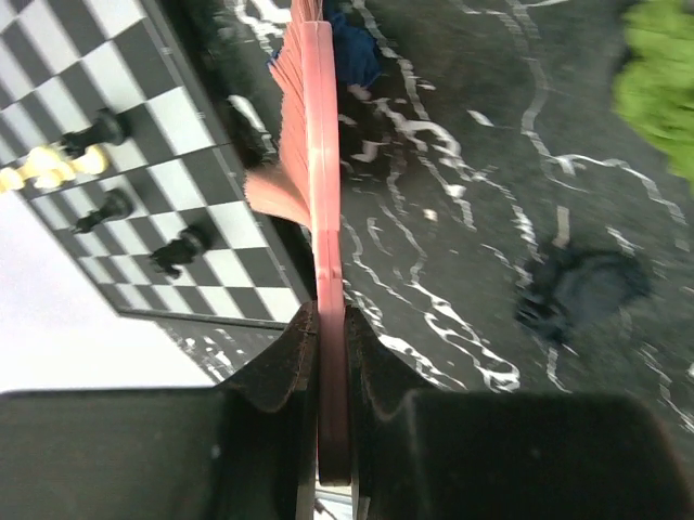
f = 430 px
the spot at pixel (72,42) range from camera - 250 mm
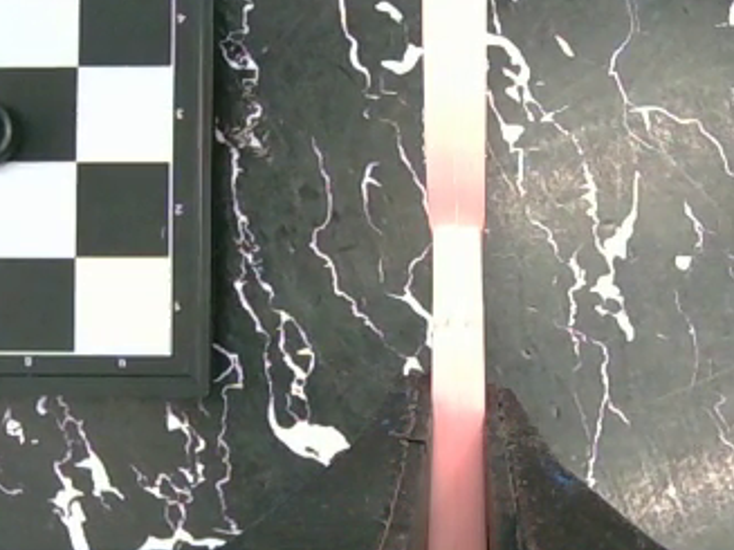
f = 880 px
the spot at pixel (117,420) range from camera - 355 mm
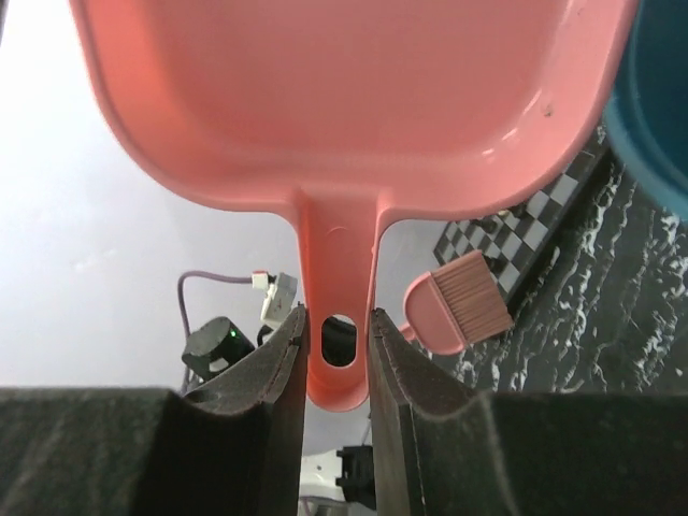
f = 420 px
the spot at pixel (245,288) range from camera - 912 mm
